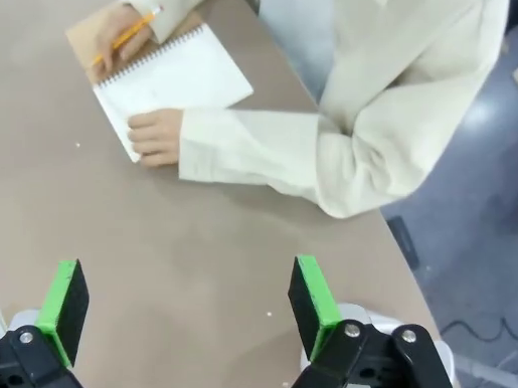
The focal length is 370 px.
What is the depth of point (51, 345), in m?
0.095
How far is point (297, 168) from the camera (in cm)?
43.8
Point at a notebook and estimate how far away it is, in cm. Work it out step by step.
Position in the image: (189, 71)
Edges: (108, 120), (227, 51)
Size in pixels = √((227 - 108)² + (120 - 51)²) = 138 px
True size ≈ 21.1 cm
Depth = focal length × true size / size in pixels = 370 × 21.1 / 138 = 56.6 cm
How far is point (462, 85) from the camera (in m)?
0.327
